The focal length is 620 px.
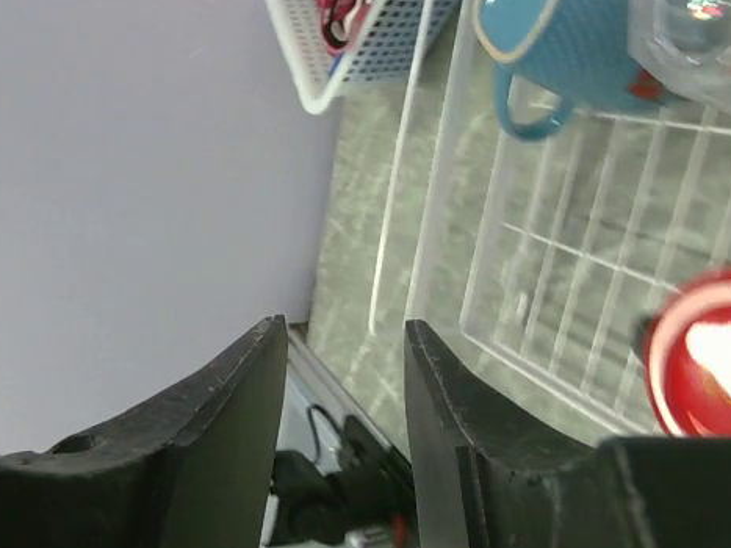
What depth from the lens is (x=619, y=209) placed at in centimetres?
40.9

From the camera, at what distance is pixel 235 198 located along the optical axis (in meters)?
0.765

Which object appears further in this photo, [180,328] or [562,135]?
[180,328]

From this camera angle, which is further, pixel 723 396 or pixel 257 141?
pixel 257 141

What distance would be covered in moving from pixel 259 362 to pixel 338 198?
638 millimetres

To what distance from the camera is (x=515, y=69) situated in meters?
0.292

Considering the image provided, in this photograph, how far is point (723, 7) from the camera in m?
0.218

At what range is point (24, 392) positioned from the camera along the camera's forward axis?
28.74 inches

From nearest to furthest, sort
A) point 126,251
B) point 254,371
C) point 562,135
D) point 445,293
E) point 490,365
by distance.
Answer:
point 254,371 < point 562,135 < point 490,365 < point 445,293 < point 126,251

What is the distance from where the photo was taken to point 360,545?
0.685 m

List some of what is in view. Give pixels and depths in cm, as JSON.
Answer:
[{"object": "blue mug", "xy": [572, 0], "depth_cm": 26.6}]

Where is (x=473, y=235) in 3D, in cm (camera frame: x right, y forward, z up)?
(9.4, 53.8, 3.4)

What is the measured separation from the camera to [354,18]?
48.2 centimetres

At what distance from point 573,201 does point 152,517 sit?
1.390 feet

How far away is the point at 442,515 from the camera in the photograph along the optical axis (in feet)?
0.271

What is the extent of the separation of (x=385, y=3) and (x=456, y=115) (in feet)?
0.391

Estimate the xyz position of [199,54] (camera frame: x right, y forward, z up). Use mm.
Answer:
(-186, 680, 247)

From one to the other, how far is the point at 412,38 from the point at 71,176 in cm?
39.8
